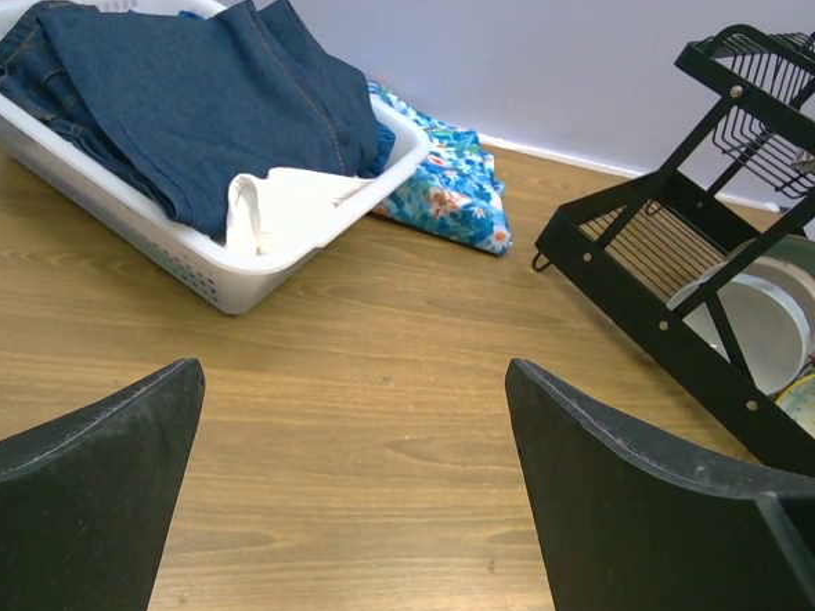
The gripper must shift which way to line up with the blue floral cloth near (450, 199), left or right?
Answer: Should be right.
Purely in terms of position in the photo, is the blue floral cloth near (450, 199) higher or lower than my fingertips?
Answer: In the photo, the blue floral cloth near (450, 199) appears higher than the fingertips.
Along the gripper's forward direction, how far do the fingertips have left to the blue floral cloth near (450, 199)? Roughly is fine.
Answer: That'd be 0.34 meters.
